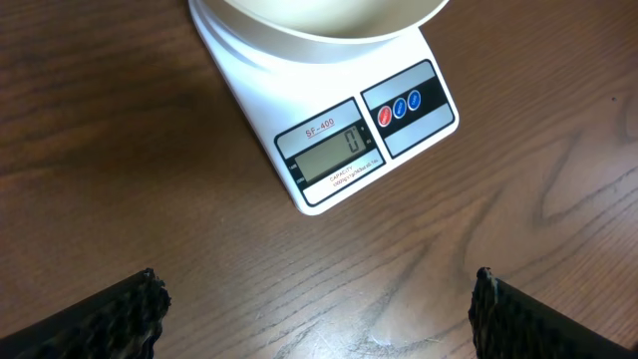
### The surface at (285, 210) is how far from the camera? Use centimeters. Answer in JSON.
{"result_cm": 23.3}

### How far are the surface at (285, 210) and the surface at (42, 291) from each other? Use centimeters. Answer in JSON.
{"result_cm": 15.4}

### What's the range from the camera to the surface at (269, 133)? Use centimeters. Answer in JSON.
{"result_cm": 21.5}

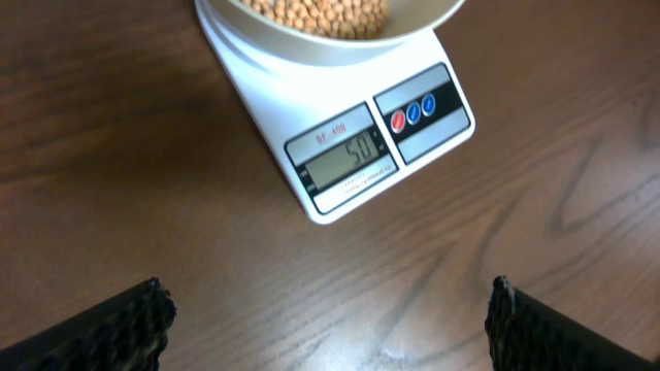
### The surface at (26, 30) is how far from the camera? Use centimeters. Answer in JSON.
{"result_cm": 20.7}

### How far are the surface at (320, 270) and the surface at (602, 242) from each other? Use centimeters. Answer in JSON.
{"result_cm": 25.9}

### What's the range from the camera to the surface at (320, 270)? Use centimeters. Answer in JSON.
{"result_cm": 23.4}

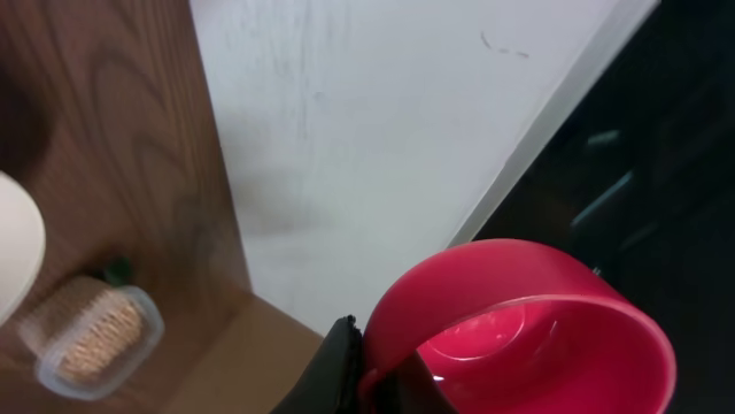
### The surface at (2, 229) is how far from the camera? Use centimeters. Answer in JSON.
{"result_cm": 23.9}

### How far are the surface at (307, 113) and the surface at (366, 182) from each other? Use centimeters. Answer in JSON.
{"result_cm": 10.5}

### What's the range from the camera to the surface at (366, 182)? Use centimeters. Answer in JSON.
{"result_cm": 44.9}

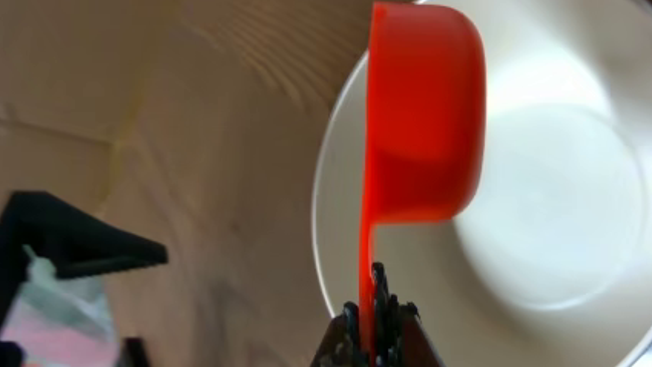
### The surface at (224, 186) is how far from the camera? Use centimeters. Answer in JSON.
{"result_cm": 55.9}

### How far are the surface at (534, 80) and the surface at (542, 353) from each other? Use centimeters. Answer in JSON.
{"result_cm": 11.9}

### What's the range from the camera to the surface at (534, 80)? Use centimeters. Answer in JSON.
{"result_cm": 22.2}

